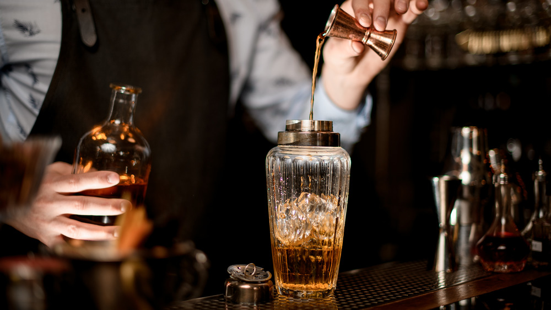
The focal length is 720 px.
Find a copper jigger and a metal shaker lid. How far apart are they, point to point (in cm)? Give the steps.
Copper jigger: at (359, 32), depth ≈ 86.5 cm
Metal shaker lid: at (308, 133), depth ≈ 80.1 cm
Offset across the image ≈ 13.8 cm
Depth offset = 86.5 − 80.1 = 6.4 cm
Straight-line distance = √(offset across the image² + depth offset²) = √(13.8² + 6.4²) = 15.2 cm
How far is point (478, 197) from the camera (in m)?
0.99
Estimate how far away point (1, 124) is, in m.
1.06
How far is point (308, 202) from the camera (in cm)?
80.2
